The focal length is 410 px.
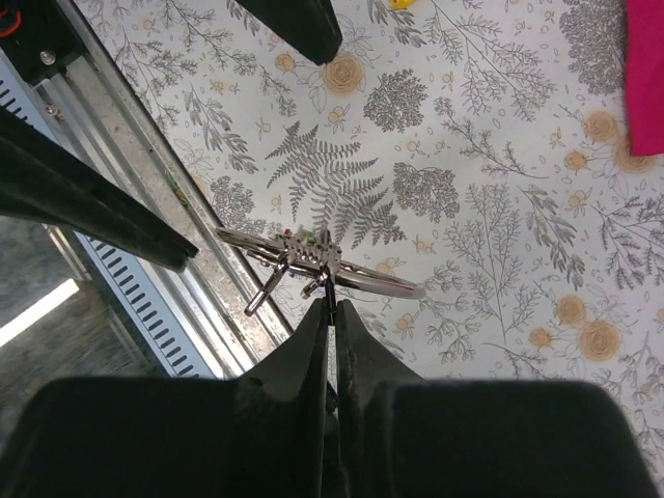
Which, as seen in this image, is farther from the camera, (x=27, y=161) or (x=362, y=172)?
(x=362, y=172)

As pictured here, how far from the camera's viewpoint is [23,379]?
0.425 meters

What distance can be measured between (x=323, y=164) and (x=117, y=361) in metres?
0.295

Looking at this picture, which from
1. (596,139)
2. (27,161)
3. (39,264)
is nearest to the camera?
(27,161)

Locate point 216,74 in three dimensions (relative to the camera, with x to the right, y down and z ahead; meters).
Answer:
(-0.118, -0.178, 0.400)

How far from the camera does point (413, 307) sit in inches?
15.69

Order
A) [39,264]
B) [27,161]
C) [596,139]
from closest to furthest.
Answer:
[27,161] < [596,139] < [39,264]

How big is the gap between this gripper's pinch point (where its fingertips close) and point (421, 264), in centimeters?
26.1

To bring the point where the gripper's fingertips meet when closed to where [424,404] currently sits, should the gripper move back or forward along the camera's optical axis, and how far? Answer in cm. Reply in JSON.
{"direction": "back", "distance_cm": 11.7}

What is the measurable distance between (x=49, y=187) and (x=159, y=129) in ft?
1.243

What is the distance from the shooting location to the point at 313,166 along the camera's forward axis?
0.398 metres

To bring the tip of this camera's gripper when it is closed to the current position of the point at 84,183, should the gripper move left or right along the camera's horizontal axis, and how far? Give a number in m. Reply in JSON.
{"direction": "left", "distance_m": 0.045}

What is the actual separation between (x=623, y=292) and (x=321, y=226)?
298 millimetres

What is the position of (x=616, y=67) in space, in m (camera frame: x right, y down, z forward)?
(0.264, -0.175, 0.377)

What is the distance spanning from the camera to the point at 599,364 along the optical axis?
391mm

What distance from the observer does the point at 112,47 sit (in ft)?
1.330

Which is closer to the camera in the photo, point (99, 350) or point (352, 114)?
point (352, 114)

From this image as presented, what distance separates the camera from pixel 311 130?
397 millimetres

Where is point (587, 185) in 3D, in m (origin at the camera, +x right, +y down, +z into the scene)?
(0.240, -0.065, 0.384)

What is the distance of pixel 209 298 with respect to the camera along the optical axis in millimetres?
411

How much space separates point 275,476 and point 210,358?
399 mm

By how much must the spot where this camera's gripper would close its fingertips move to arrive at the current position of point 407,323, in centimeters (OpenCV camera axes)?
(7.1, 5.0, 25.0)

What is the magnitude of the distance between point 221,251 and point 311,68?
7.90 inches

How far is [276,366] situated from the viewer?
0.083 m

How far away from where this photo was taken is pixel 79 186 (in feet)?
0.238

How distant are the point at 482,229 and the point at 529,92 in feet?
0.450

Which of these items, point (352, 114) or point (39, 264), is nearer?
point (352, 114)
